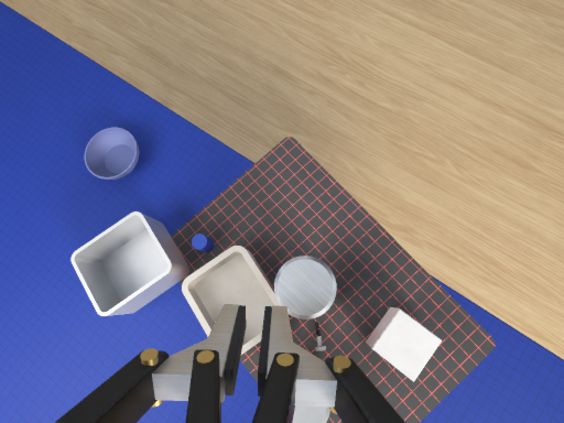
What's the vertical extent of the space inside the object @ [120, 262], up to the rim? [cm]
6
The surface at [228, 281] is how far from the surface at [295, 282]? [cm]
15
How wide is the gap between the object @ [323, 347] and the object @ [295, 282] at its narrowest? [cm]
1
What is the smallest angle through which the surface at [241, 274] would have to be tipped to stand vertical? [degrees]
90
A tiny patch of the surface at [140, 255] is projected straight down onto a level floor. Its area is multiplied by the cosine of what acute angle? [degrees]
0
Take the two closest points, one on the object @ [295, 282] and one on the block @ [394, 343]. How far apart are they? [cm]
7
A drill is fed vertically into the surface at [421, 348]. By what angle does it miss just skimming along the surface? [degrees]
90
